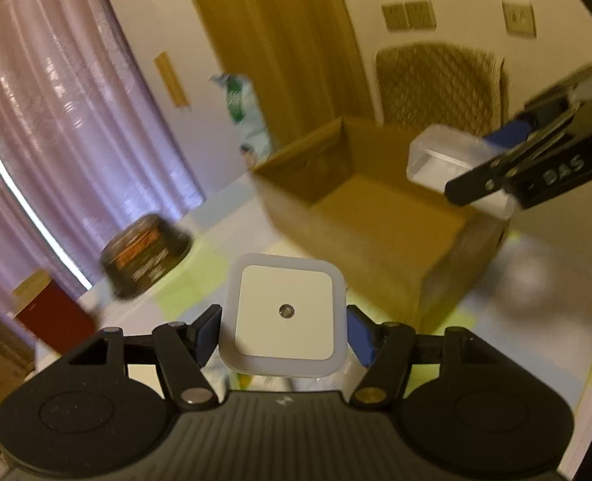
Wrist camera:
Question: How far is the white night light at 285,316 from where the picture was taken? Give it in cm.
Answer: 14.0

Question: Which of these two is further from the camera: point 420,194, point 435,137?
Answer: point 420,194

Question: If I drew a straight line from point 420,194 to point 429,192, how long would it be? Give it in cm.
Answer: 2.2

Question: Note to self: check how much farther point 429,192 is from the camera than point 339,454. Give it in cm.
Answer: 39.8

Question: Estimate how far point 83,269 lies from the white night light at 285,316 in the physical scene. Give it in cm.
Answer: 155.7

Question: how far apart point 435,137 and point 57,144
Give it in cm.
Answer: 146.8

